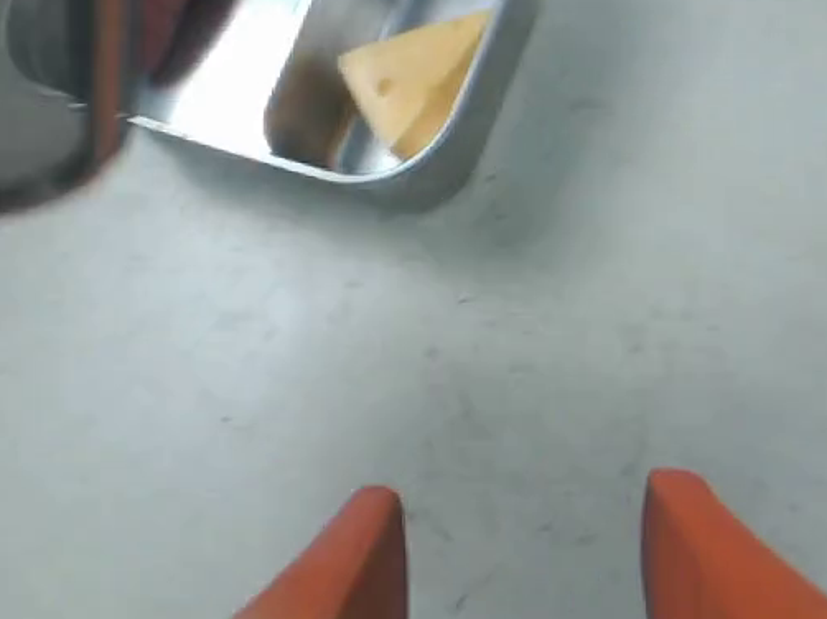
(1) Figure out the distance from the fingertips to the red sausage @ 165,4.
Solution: 360 millimeters.
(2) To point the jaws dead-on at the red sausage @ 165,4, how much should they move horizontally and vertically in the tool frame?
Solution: Left 163 millimeters; up 80 millimeters.
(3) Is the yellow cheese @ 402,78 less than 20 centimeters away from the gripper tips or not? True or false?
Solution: False.
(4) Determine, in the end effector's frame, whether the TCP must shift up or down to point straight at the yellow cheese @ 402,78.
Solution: Up.
